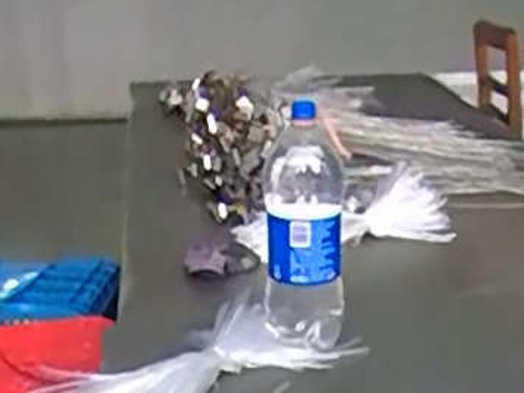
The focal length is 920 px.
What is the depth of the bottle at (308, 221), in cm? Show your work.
Opposite edges: (304, 97), (304, 336)
Physical size ≈ 32.1 cm
Apparent size = 336 - 97 = 239 px
Depth = focal length · physical size / apparent size = 920 · 32.1 / 239 = 123.6 cm
